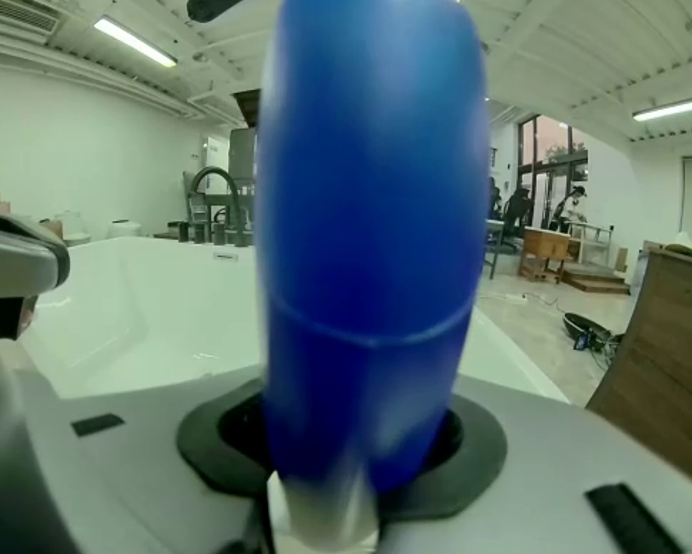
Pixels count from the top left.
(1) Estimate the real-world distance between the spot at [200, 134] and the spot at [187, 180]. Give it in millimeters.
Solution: 1265 millimeters or so.
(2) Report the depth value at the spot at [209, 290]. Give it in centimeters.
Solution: Estimated at 77.6 centimeters.
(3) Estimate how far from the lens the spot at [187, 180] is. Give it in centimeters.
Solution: Approximately 355.0 centimeters.
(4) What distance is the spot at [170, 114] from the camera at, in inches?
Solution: About 109.6 inches from the camera.
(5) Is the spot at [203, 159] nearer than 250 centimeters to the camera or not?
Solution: No
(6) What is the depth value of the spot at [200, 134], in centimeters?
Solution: About 370.3 centimeters from the camera.
